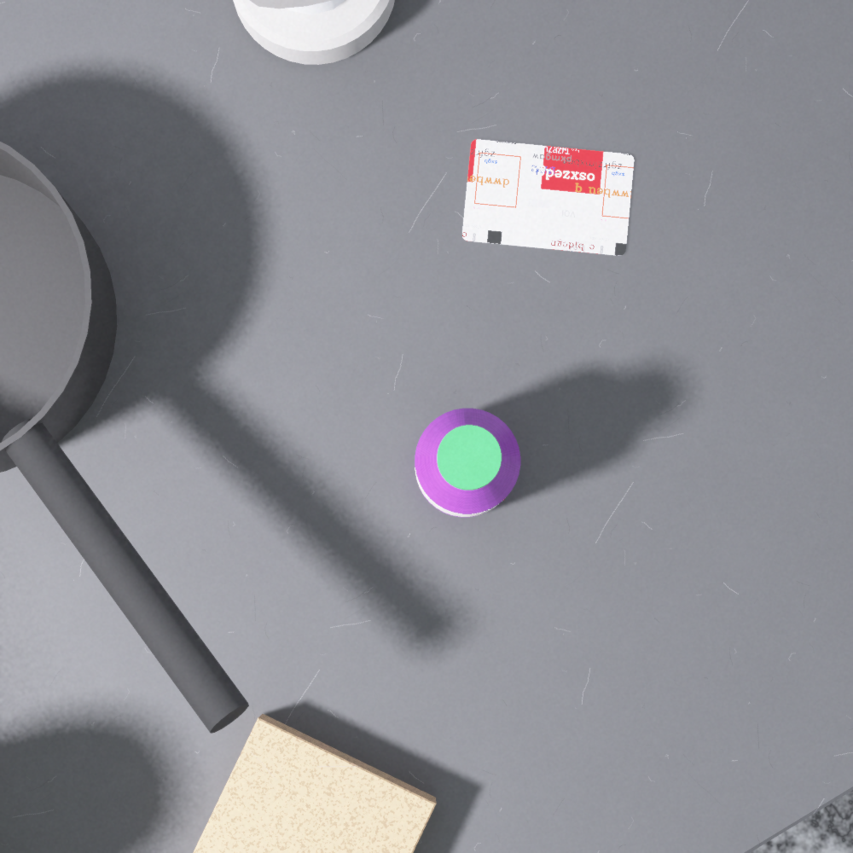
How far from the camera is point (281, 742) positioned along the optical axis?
994mm

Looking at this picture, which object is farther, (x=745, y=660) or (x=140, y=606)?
(x=745, y=660)

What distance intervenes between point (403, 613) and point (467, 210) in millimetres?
213

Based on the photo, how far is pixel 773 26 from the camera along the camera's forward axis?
104.9cm

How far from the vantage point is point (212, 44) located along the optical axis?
1.048 m

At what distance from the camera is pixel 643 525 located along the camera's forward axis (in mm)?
1030

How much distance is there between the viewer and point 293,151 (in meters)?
1.044

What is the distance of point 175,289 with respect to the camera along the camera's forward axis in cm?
103.9

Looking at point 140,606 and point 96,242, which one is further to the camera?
point 96,242

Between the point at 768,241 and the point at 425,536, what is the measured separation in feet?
0.777

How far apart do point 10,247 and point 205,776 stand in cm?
29.2

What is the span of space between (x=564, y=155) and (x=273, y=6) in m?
0.184

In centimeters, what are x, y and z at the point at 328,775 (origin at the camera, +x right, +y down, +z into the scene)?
(-4.9, 17.5, 99.3)

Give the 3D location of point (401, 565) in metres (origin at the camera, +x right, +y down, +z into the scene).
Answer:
(-0.013, 0.072, 1.029)

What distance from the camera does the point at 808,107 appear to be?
1046mm

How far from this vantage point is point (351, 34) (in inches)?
39.93

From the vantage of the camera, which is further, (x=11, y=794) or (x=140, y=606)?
(x=11, y=794)
